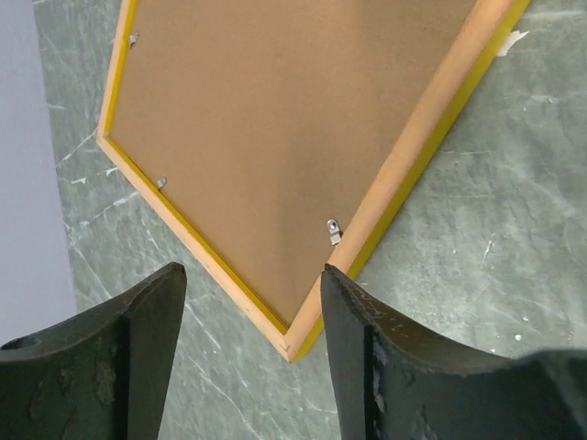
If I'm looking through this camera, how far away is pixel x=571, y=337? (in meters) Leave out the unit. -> 0.196
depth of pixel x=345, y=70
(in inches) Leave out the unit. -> 9.8
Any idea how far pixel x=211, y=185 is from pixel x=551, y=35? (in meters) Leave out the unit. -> 0.250
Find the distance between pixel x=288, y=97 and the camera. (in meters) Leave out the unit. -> 0.279
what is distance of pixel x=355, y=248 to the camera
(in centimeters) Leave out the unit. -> 24.6
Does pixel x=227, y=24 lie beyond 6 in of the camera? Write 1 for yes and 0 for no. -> 1
